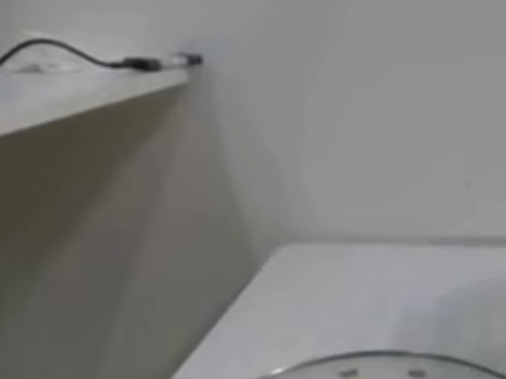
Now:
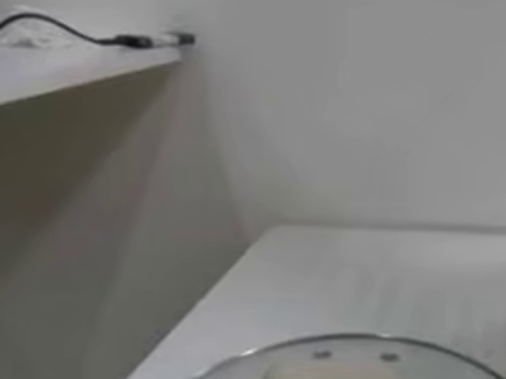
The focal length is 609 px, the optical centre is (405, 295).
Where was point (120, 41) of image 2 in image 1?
[129, 64]
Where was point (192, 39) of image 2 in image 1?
[199, 60]
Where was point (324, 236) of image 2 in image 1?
[337, 253]
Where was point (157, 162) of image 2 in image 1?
[166, 184]
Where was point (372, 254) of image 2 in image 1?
[387, 270]
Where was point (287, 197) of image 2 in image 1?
[298, 215]
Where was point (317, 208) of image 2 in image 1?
[328, 225]
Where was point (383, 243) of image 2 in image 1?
[396, 258]
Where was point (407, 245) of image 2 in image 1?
[421, 260]
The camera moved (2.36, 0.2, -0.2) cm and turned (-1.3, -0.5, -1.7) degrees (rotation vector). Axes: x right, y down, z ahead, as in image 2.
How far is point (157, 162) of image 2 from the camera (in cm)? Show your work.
Match in image 1: (166, 184)
Lens distortion: small
Without the rotation = (166, 184) rotated by (1.3, 0.5, 1.7) degrees = (175, 163)
Disparity in x = 175 - 157 = 18 px
Pixels from centre = 175 - 405 = -230 px
Depth = (focal length * move right - pixels from centre * move ahead) / disparity = (609 * 2.36 - (-230) * (-0.2)) / 18 = (1437.24 - 46) / 18 = 1391.24 / 18 = 77.3 cm
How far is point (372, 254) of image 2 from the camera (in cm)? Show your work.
Match in image 1: (387, 270)
Lens distortion: small
Without the rotation = (387, 270) rotated by (1.3, 0.5, 1.7) degrees = (393, 256)
Disparity in x = 393 - 372 = 21 px
Pixels from centre = 393 - 405 = -12 px
Depth = (focal length * move right - pixels from centre * move ahead) / disparity = (609 * 2.36 - (-12) * (-0.2)) / 21 = (1437.24 - 2.4) / 21 = 1434.84 / 21 = 68.3 cm
